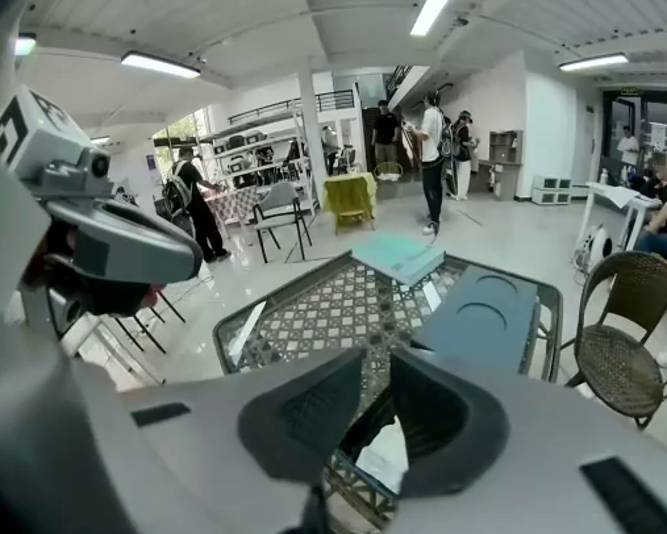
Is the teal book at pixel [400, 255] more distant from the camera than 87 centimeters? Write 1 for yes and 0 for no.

0

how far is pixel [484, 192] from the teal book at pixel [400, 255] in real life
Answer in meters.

roughly 4.091 meters

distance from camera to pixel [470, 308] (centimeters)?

roughly 27.2 centimeters

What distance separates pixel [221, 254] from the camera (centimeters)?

roughly 271.3 centimeters

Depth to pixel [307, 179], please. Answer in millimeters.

roughly 3403 millimeters

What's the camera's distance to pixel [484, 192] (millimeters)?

roughly 3098 millimeters

